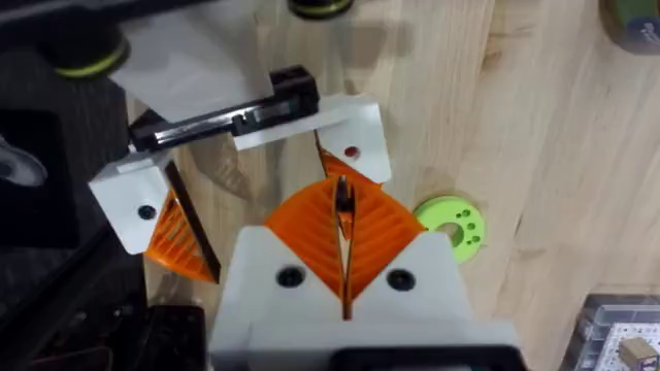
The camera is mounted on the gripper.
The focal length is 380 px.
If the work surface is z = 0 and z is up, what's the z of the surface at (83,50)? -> ~30.4 cm
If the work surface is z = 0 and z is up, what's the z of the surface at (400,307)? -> ~31.5 cm
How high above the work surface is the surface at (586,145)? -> ~0.0 cm
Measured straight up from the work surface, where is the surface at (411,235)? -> ~28.3 cm
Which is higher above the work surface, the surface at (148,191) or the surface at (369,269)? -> the surface at (369,269)
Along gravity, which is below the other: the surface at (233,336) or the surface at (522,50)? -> the surface at (522,50)
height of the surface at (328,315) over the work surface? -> ~31.6 cm
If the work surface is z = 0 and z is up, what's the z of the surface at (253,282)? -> ~30.3 cm
